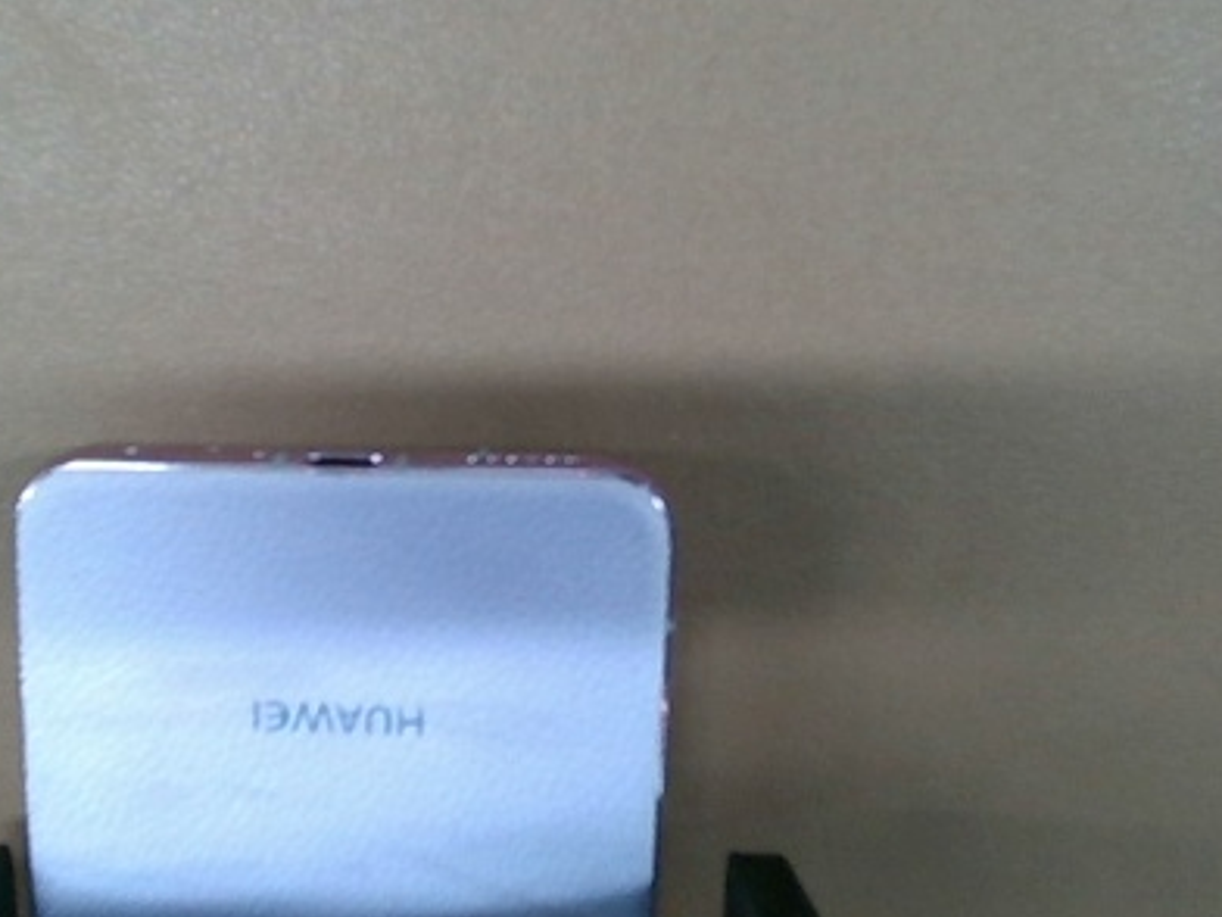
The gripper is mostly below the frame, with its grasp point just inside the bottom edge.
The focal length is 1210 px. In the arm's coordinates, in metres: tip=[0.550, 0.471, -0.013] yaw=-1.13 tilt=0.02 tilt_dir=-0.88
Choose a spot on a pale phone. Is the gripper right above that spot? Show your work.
Pale phone: at (347, 787)
Going straight down, the gripper lands at: (380, 884)
Gap right in the picture ≈ -0.002 m
Gap up in the picture ≈ 0.026 m
Picture right, in the arm's axes = (cos(yaw), sin(yaw)) = (cos(-1.13), sin(-1.13)) = (0.427, -0.904)
Picture up, in the arm's axes = (-sin(yaw), cos(yaw)) = (0.904, 0.427)
Move = gap right · picture right + gap up · picture up = -0.002 · (0.427, -0.904) + 0.026 · (0.904, 0.427) = (0.023, 0.013) m
Target = tip + move = (0.550, 0.471) + (0.023, 0.013) = (0.573, 0.484) m
Length of the move = √(0.023² + 0.013²) = 0.026 m
Lined up (within 0.02 m)? 0.026 ≥ 0.02, so no
